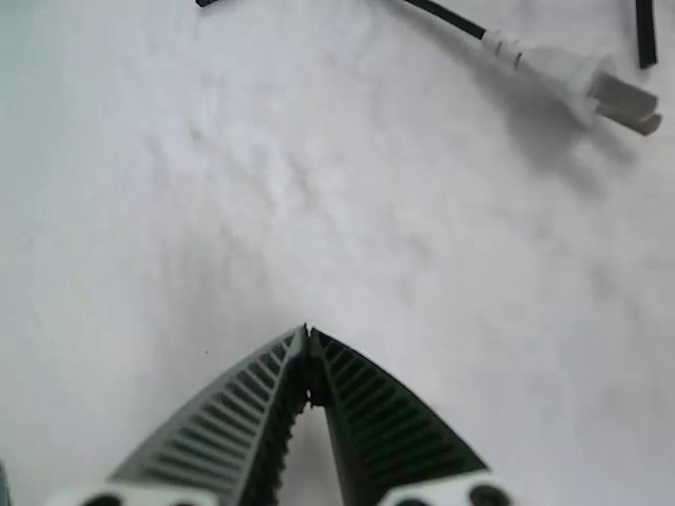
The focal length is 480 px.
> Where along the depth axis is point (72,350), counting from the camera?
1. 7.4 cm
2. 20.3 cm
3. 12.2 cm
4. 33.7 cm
2
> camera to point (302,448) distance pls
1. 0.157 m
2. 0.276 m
1
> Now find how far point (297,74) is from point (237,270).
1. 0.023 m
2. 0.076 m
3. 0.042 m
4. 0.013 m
2
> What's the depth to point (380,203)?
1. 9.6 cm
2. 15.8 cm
2
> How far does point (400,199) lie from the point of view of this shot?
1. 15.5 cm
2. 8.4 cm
1
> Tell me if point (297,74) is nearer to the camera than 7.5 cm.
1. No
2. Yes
1
